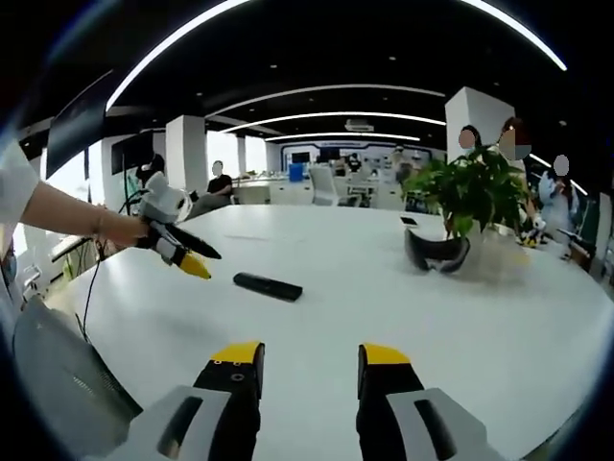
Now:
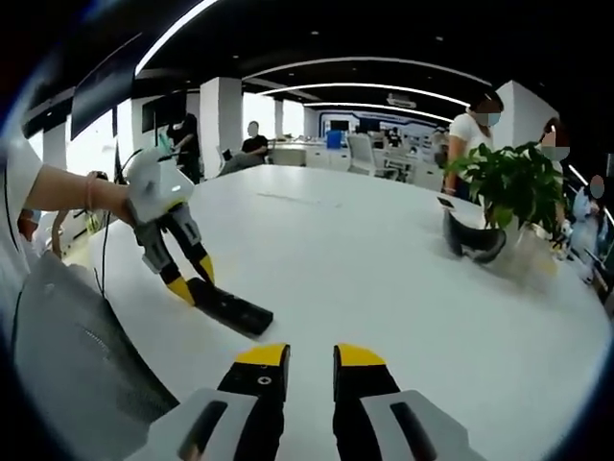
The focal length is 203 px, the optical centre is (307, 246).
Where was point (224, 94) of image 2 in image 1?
[188, 133]
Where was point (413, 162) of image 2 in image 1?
[376, 185]
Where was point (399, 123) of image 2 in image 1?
[358, 148]
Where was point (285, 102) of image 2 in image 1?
[247, 138]
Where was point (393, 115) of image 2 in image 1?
[352, 141]
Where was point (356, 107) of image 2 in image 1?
[316, 137]
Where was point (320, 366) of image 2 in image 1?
[302, 390]
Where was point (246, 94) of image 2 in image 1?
[209, 132]
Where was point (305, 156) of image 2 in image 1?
[269, 191]
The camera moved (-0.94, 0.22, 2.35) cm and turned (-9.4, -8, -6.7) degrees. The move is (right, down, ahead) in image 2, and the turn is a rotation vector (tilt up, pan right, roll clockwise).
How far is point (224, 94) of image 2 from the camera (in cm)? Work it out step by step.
Same point in image 1: (188, 133)
Lens distortion: too large to triangulate
Depth by eye ~ 278.8 cm
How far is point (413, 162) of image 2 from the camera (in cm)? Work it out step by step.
Same point in image 1: (376, 185)
Lens distortion: too large to triangulate
Depth by eye ~ 214.8 cm
